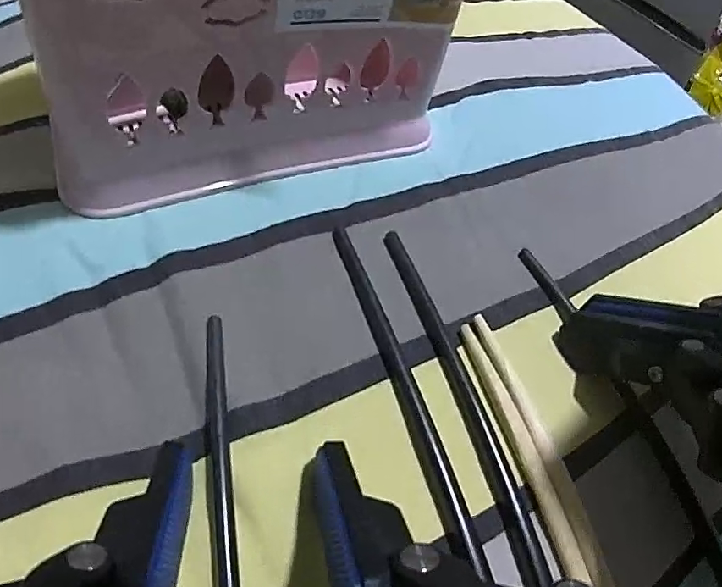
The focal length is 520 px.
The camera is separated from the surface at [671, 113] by 27.7 cm.
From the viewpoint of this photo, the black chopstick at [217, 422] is 12.1 cm away.
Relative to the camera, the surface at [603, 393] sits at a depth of 15.4 cm.
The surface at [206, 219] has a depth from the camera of 15.7 cm.
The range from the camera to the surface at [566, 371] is 15.5 cm.
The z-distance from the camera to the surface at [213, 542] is 10.5 cm.
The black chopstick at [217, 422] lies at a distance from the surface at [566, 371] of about 10.7 cm.
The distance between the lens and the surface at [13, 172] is 15.5 cm.
